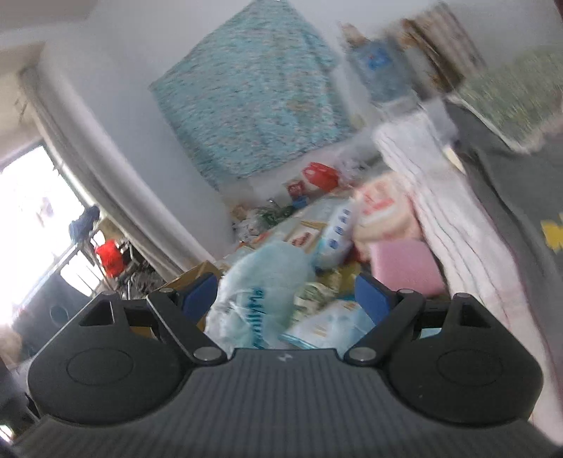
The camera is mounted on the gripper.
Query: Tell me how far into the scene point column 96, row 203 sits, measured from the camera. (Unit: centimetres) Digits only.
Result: 150.5
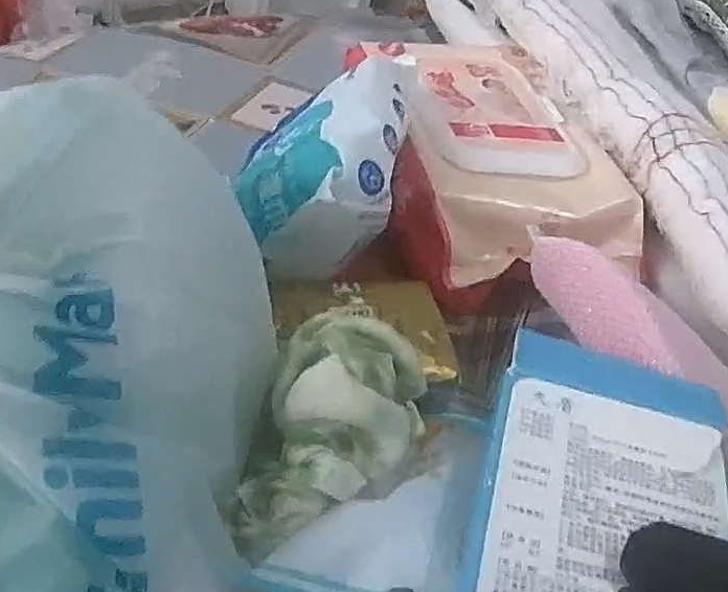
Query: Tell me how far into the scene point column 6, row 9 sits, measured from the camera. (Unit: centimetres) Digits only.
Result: 137.3
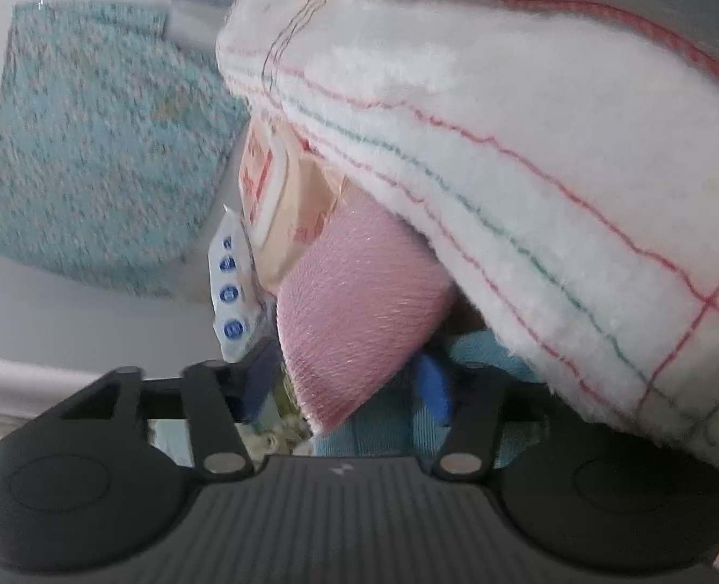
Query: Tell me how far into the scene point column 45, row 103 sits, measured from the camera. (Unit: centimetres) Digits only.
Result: 111.2
